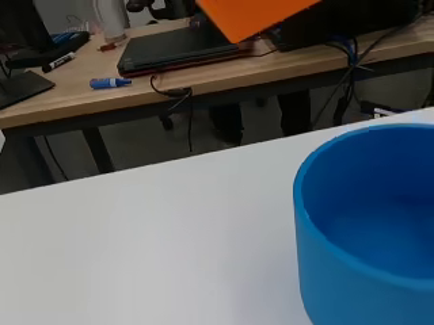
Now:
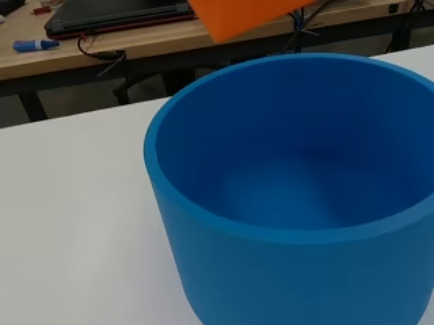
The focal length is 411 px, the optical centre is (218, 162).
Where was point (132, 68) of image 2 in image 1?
[196, 102]
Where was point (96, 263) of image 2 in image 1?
[232, 291]
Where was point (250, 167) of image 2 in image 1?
[351, 212]
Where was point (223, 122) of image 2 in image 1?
[334, 178]
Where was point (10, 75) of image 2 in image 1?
[88, 110]
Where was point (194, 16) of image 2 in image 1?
[251, 54]
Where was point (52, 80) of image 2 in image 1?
[125, 114]
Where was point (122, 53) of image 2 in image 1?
[189, 90]
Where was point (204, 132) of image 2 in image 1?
[320, 186]
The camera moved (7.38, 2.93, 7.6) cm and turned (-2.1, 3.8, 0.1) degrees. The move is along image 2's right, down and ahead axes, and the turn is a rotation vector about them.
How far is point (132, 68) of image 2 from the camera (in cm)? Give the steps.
Same point in image 1: (196, 102)
Lens distortion: small
Corrected for the turn = (196, 102) rotated by (2.1, -3.8, -0.1) degrees = (168, 86)
Parallax in x = 168 - 132 = 36 px
Pixels from centre = 168 - 218 = -50 px
Depth = (focal length · move right - pixels from centre · move ahead) / parallax = (411 · 7.38 - (-50) · 7.6) / 36 = (3033.18 - (-380)) / 36 = 3413.18 / 36 = 94.8 cm
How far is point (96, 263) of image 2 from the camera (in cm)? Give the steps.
Same point in image 1: (232, 291)
Lens distortion: small
Corrected for the turn = (232, 291) rotated by (2.1, -3.8, -0.1) degrees = (205, 275)
Parallax in x = 205 - 96 = 109 px
Pixels from centre = 205 - 218 = -13 px
Depth = (focal length · move right - pixels from centre · move ahead) / parallax = (411 · 7.38 - (-13) · 7.6) / 109 = (3033.18 - (-98.8)) / 109 = 3131.98 / 109 = 28.7 cm
